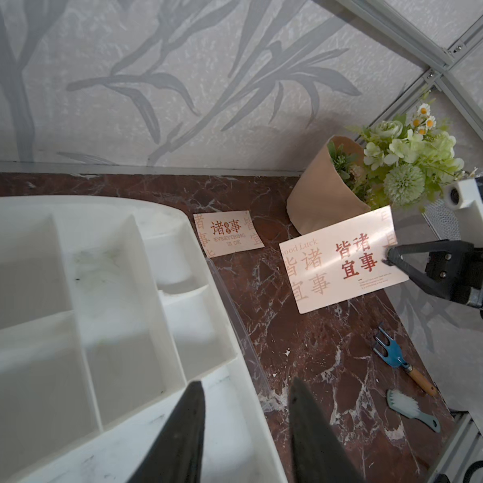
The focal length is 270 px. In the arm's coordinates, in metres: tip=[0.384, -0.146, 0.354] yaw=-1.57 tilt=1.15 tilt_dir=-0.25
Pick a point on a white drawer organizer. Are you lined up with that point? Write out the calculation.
White drawer organizer: at (64, 316)
Where the gripper would land if it went straight down: (156, 418)
Offset right in the picture ~ -0.070 m
Offset up in the picture ~ 0.042 m
Picture right, in the arm's axes = (cos(yaw), sin(yaw)) = (cos(-1.57), sin(-1.57)) = (0.001, -1.000)
Picture up, in the arm's axes = (-sin(yaw), cos(yaw)) = (1.000, 0.001)
Move = offset right * picture right + offset up * picture up = -0.070 * (0.001, -1.000) + 0.042 * (1.000, 0.001) = (0.042, 0.070) m
Target = tip + move = (0.384, -0.146) + (0.042, 0.070) = (0.426, -0.076) m
Distance to move = sqrt(0.042**2 + 0.070**2) = 0.082 m
Lined up (within 0.02 m)? 0.082 >= 0.02, so no
